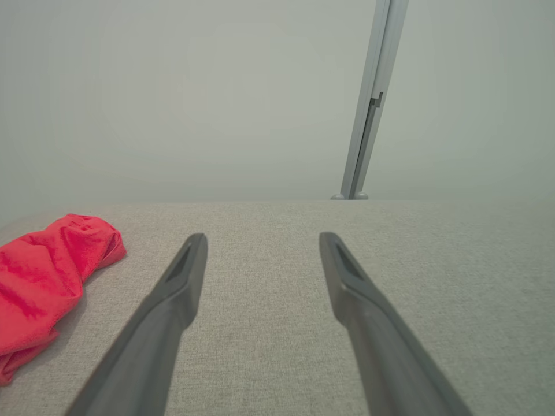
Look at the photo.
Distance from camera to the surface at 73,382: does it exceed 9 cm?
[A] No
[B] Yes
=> [B]
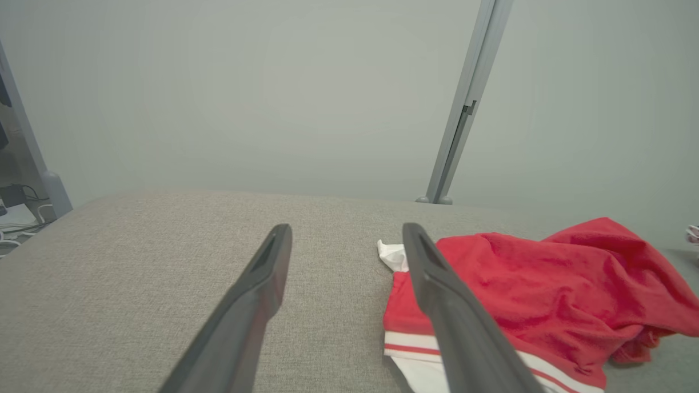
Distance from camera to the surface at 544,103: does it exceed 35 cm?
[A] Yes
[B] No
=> [A]
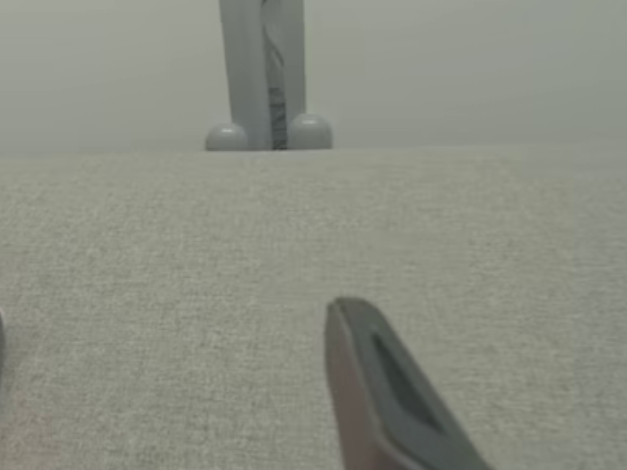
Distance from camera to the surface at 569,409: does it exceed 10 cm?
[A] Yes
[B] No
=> [A]
